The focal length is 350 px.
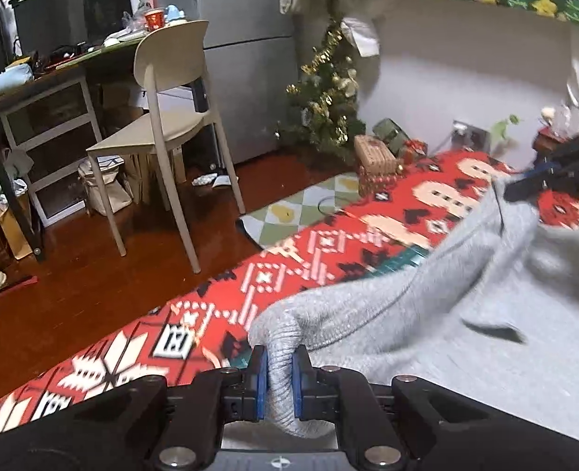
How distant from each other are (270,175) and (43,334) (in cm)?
115.9

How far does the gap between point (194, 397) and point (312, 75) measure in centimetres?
155.9

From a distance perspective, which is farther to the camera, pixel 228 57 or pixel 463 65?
pixel 228 57

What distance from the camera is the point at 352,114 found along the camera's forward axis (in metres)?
1.561

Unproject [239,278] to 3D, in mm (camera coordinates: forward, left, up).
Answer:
(327, 48, -41)

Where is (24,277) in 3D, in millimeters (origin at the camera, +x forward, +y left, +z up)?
(1145, 1110, -143)

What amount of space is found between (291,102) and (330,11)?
49.2cm

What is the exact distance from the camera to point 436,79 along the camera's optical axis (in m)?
1.182

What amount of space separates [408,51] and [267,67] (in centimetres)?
66.1

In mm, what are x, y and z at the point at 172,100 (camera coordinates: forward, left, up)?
(1364, 493, 591)

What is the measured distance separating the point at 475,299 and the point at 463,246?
0.044m

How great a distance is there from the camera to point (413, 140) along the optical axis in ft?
4.475

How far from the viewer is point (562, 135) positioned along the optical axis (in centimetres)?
63.2

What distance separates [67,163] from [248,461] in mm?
1807

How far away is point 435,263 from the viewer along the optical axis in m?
0.231

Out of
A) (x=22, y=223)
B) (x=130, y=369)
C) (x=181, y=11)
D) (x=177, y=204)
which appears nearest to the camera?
(x=130, y=369)

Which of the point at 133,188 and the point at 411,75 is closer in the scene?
the point at 411,75

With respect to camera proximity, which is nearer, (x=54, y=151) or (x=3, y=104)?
(x=3, y=104)

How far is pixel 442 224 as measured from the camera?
37.4 centimetres

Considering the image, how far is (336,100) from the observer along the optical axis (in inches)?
58.01

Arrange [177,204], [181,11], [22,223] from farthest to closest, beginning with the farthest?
1. [181,11]
2. [22,223]
3. [177,204]

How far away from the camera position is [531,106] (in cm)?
91.0

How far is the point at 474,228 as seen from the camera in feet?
0.825
